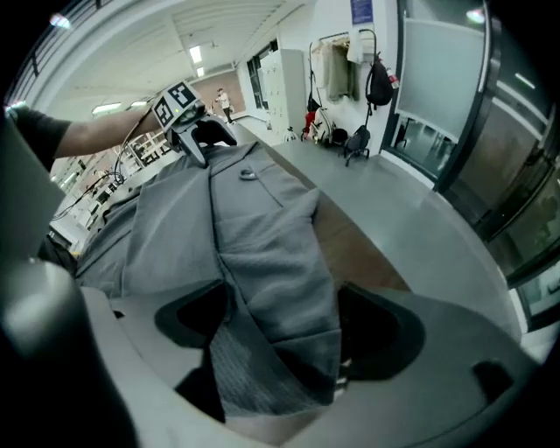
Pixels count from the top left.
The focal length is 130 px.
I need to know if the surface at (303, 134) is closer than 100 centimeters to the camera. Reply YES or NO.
NO
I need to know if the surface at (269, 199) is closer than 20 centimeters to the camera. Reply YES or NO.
YES
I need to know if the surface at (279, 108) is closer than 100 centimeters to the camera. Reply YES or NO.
NO
